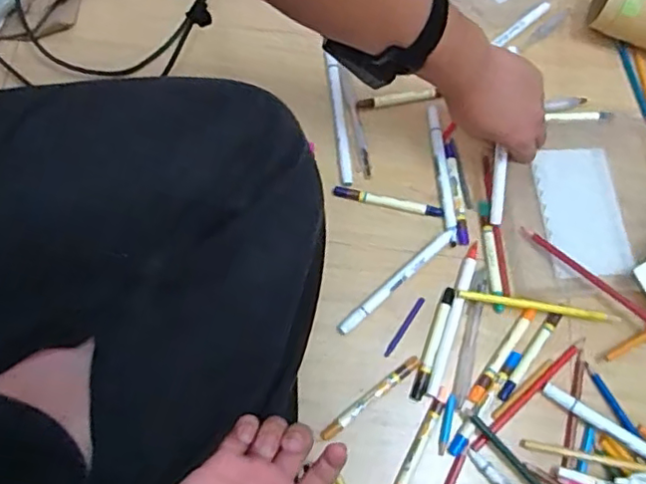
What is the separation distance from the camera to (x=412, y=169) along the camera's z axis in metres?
0.606

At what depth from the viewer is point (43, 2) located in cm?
62.0

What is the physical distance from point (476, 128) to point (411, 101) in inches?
4.63

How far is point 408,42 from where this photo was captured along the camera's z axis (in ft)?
1.437

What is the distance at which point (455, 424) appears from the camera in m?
0.530

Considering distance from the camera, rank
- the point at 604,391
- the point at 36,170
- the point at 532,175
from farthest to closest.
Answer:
the point at 532,175 → the point at 604,391 → the point at 36,170

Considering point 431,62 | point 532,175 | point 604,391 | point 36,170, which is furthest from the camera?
point 532,175

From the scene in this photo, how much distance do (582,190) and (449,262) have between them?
0.161m

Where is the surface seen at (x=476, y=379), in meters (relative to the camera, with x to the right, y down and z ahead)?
(0.137, 0.124, 0.534)

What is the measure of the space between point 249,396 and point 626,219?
0.421 metres

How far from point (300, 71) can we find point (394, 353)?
309mm

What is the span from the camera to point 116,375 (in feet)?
1.388

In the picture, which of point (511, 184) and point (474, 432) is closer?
point (474, 432)

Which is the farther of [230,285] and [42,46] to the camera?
[42,46]

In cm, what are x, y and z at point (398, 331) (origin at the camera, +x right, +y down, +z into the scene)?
(6.9, 8.2, 54.9)

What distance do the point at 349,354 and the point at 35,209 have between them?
11.35 inches

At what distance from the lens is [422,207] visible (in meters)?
0.590

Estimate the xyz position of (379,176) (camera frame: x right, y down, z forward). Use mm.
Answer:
(57, -66, 600)

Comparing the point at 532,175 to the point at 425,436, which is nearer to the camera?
the point at 425,436

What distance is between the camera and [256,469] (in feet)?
1.361

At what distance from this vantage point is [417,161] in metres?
0.610

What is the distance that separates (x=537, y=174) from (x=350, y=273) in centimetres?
21.6

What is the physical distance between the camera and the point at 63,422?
446 millimetres
